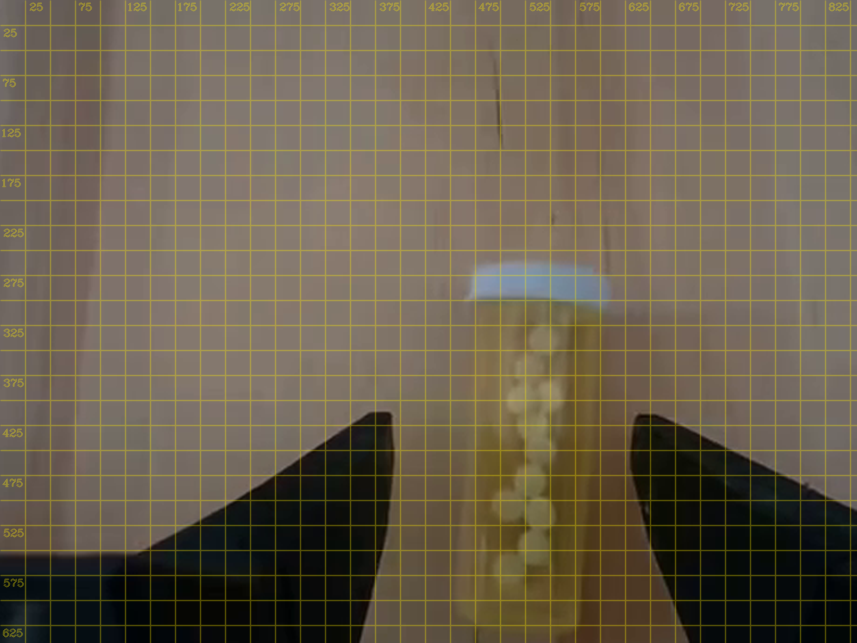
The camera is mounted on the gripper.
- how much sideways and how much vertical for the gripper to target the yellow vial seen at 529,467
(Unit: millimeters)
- right by 3 mm; down by 9 mm
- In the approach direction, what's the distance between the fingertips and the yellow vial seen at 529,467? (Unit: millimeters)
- ~7 mm
